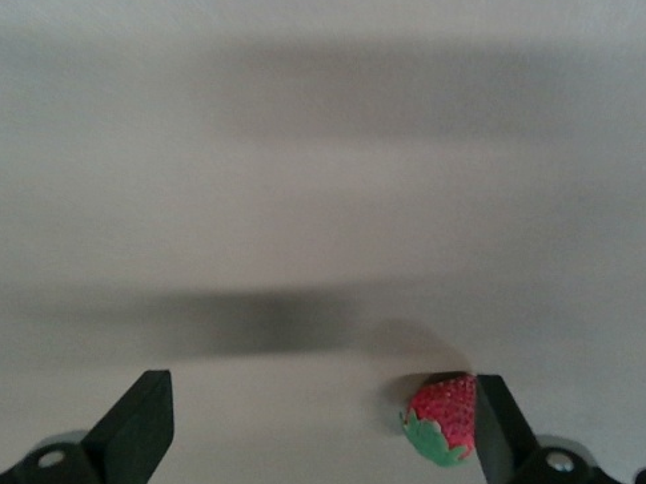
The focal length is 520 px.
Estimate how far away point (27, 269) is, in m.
0.178
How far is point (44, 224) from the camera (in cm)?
17.3
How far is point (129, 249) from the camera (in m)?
0.180
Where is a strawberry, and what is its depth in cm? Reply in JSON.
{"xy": [437, 424], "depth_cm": 19.9}
